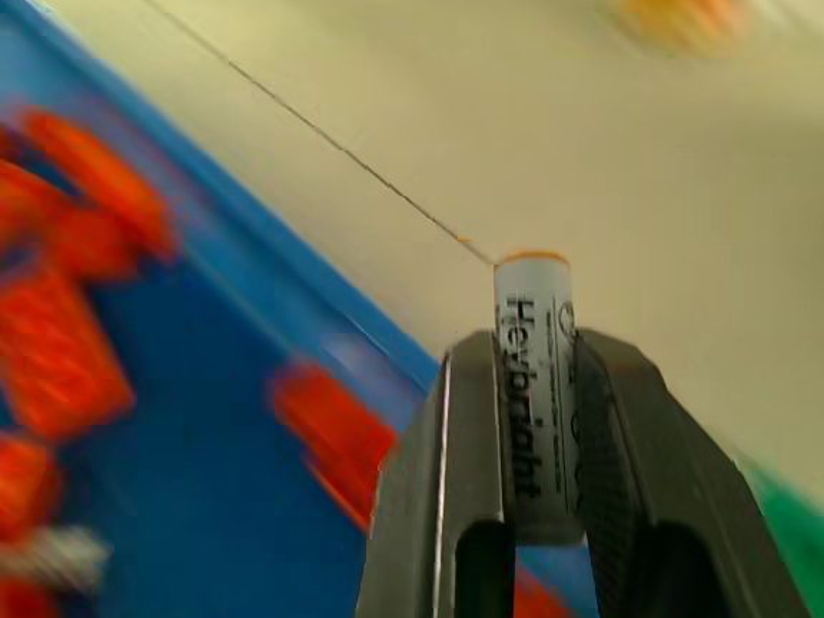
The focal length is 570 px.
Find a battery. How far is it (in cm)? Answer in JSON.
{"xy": [532, 382], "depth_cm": 8.4}
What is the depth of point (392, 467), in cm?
6.7
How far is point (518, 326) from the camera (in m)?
0.088
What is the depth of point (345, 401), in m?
0.193
